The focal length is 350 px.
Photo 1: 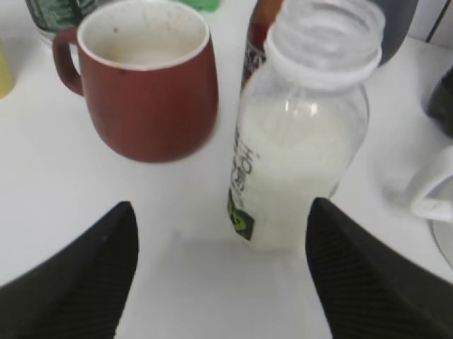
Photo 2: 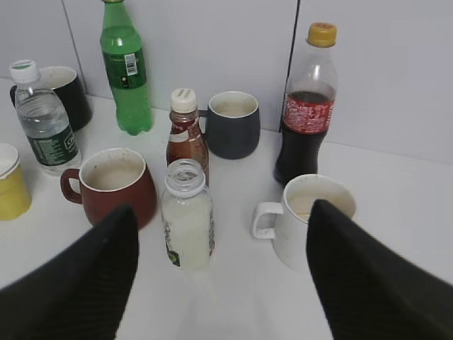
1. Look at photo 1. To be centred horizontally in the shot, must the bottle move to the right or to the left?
left
